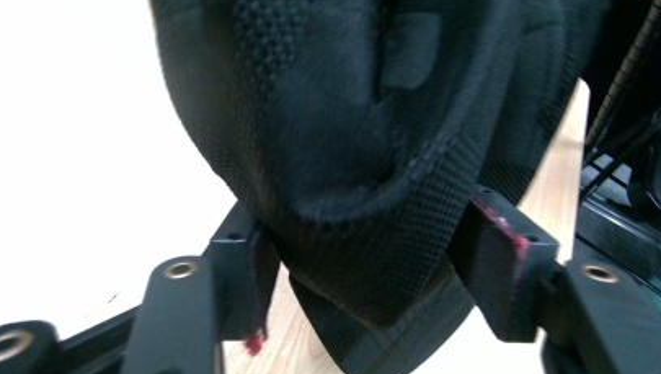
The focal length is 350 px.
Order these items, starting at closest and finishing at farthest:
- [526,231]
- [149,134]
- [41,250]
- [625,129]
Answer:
[526,231]
[41,250]
[149,134]
[625,129]

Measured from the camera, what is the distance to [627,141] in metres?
0.82

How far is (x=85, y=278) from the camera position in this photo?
0.19 meters

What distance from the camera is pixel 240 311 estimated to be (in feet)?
0.24

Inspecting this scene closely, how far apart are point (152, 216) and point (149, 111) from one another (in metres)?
0.09

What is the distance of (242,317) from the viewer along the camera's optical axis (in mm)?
75

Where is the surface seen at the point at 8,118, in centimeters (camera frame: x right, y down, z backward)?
(-21.5, -4.6, -23.5)

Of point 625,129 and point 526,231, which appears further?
point 625,129

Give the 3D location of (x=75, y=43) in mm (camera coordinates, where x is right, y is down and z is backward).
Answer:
(-205, -116, -283)

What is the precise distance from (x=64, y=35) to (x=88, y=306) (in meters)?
0.23

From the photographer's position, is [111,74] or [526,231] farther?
[111,74]

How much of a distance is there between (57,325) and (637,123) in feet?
3.54

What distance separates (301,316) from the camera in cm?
20.6

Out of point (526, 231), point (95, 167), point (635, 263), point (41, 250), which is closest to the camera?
point (526, 231)

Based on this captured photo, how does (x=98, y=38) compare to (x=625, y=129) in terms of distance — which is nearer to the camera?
(x=98, y=38)

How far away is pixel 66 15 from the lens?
29.8 cm

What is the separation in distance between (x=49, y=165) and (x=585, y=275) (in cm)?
27.8

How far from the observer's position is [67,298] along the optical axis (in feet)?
0.61

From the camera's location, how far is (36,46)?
0.27 m

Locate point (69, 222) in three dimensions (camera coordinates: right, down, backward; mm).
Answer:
(-155, 21, -207)

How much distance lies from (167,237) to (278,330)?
88 millimetres

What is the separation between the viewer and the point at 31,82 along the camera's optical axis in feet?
0.83

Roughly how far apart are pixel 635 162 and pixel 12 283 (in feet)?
3.29
